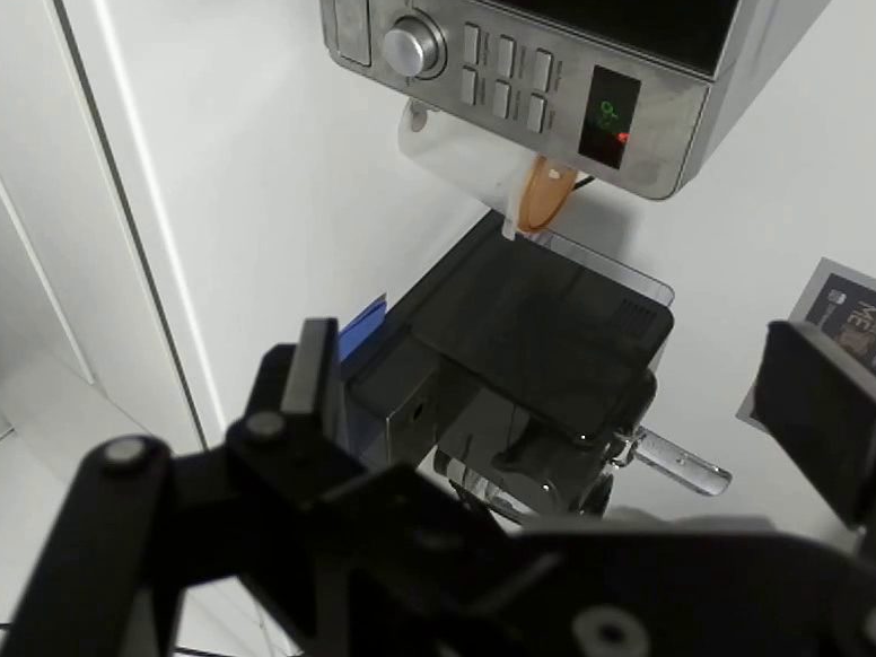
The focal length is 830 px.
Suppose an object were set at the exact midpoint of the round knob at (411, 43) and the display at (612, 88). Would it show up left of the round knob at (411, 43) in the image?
No.

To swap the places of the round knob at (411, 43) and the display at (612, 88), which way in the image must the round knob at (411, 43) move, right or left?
Right.

